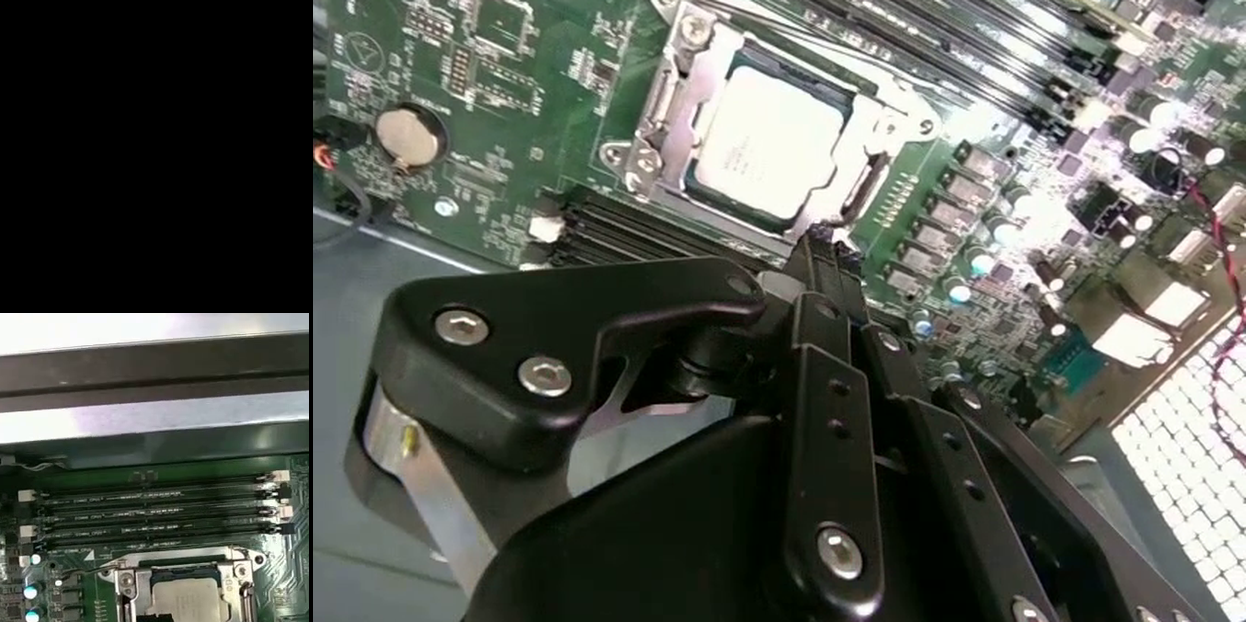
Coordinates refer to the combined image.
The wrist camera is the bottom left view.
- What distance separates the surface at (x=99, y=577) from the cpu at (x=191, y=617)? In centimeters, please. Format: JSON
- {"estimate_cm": 5.9}
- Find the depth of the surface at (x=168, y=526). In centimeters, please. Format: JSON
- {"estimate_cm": 22.2}
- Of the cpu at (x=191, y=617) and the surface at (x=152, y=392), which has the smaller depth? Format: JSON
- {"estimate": "surface at (x=152, y=392)"}
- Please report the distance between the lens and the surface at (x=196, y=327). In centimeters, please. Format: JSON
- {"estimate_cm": 26.3}
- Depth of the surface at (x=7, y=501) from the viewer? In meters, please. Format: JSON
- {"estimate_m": 0.220}
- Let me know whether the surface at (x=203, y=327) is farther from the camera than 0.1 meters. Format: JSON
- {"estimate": true}
